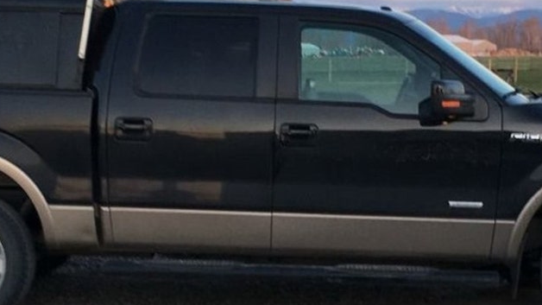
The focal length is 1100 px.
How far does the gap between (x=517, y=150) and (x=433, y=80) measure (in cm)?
62

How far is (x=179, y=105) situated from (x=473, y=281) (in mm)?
1995

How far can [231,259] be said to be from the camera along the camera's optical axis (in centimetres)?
662

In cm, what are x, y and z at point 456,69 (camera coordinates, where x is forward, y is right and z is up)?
(636, 107, 48)

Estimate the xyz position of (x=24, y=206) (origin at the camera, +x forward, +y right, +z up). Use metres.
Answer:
(6.68, -1.50, -0.32)

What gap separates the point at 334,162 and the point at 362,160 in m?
0.16

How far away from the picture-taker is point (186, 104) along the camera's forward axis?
637cm

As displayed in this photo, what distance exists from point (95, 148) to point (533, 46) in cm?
2121

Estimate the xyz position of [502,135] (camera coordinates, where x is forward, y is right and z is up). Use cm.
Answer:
(625, 131, 10)

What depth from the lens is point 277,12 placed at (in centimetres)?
653

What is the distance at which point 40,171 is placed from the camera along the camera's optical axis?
636 cm

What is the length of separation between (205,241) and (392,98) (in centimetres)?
136

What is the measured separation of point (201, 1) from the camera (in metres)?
6.63

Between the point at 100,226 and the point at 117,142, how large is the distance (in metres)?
0.52

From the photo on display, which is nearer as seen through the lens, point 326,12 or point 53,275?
point 326,12

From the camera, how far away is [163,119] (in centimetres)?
635

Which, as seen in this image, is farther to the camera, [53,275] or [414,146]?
[53,275]

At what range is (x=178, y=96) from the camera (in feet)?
21.0

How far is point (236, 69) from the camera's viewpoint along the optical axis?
21.2ft

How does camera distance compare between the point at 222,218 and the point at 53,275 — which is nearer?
the point at 222,218

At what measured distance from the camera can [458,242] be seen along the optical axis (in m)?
6.34
